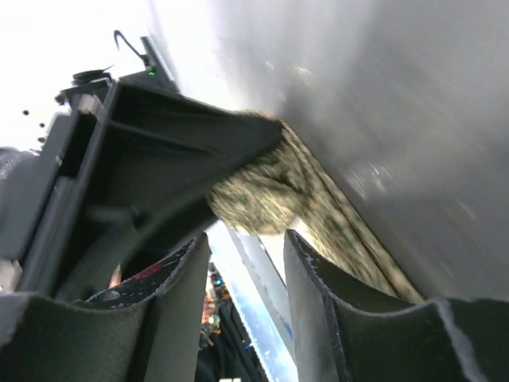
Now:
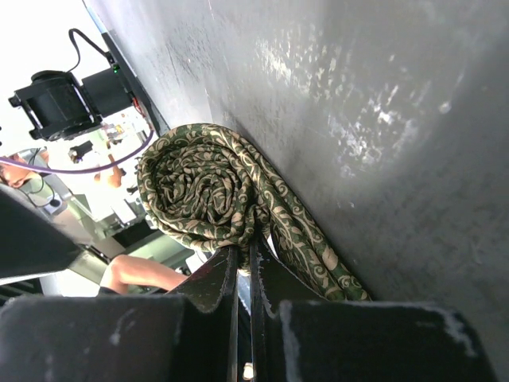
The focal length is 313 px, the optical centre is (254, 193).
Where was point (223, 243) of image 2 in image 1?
moved
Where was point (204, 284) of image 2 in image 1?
on the gripper
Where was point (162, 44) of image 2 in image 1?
[234, 48]
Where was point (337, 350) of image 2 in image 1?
on the gripper
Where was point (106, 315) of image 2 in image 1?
on the gripper
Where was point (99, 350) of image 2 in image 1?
on the gripper
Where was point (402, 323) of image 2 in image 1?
on the gripper
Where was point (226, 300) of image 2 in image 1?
on the gripper
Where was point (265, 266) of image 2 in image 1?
on the gripper
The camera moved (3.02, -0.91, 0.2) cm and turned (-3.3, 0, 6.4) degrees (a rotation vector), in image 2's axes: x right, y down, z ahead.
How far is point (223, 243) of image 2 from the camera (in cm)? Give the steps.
Match in image 1: it moved, so can't triangulate
Depth ≈ 11.5 cm
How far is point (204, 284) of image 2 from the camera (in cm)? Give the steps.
Match in image 1: it moves with the camera, so can't triangulate
Depth ≈ 8.3 cm
